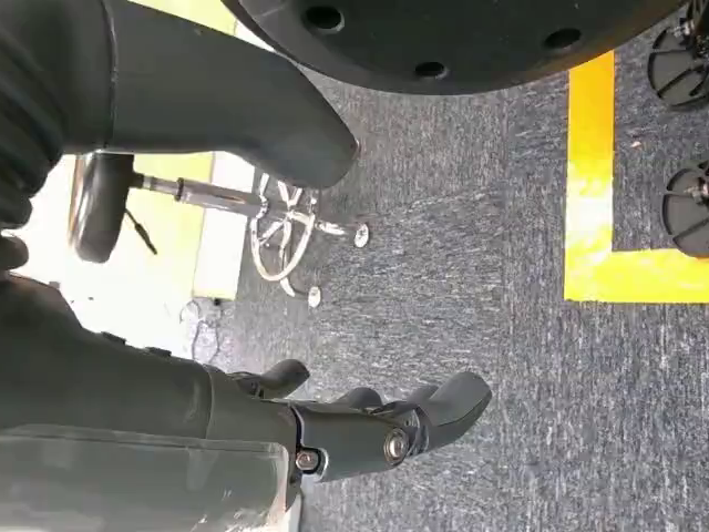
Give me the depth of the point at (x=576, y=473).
I'd say 586 mm.
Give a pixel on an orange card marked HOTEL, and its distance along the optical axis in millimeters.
I can't answer that: there isn't an orange card marked HOTEL in the photo.
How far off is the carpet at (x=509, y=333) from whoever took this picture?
It's roughly 694 mm from the lens.
